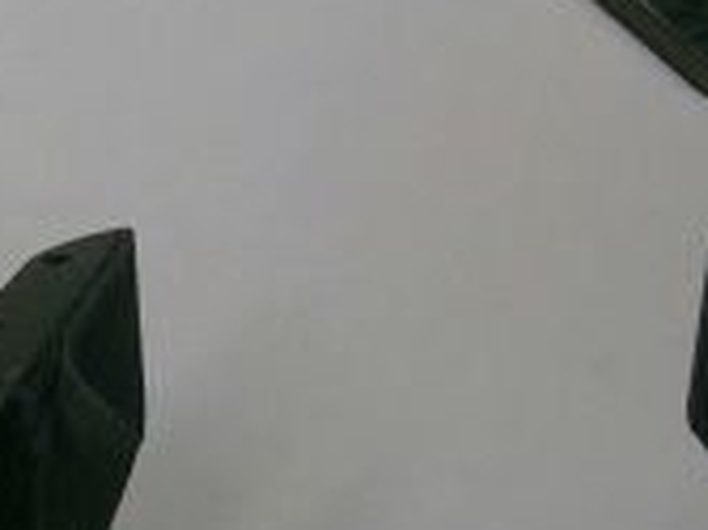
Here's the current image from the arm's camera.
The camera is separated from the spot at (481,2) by 31.7 centimetres.
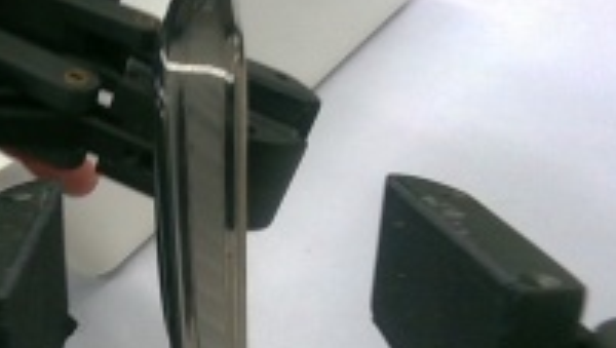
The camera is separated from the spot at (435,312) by 9.4 centimetres.
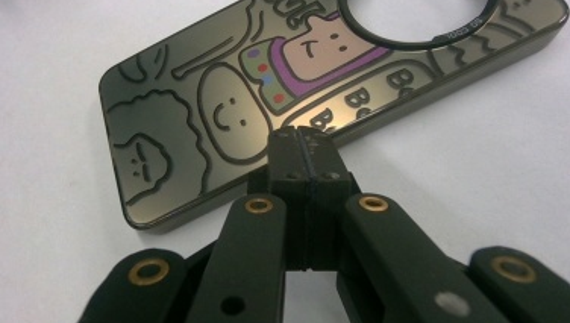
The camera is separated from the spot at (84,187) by 13.2 centimetres.
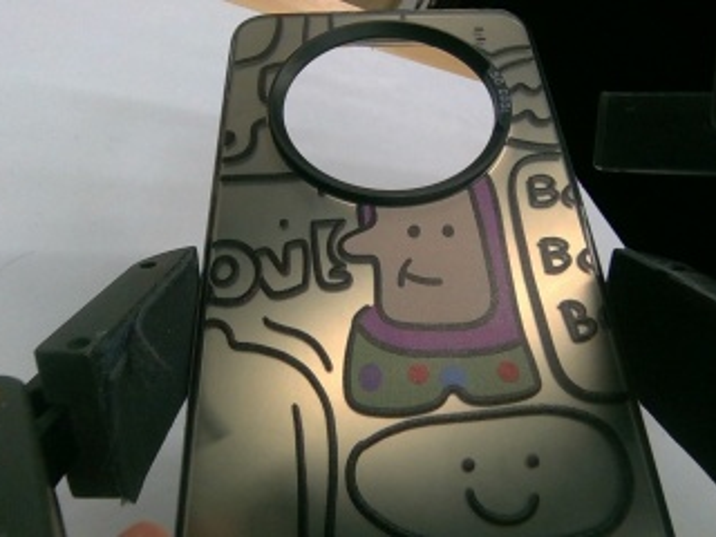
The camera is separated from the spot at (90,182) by 18.2 centimetres.
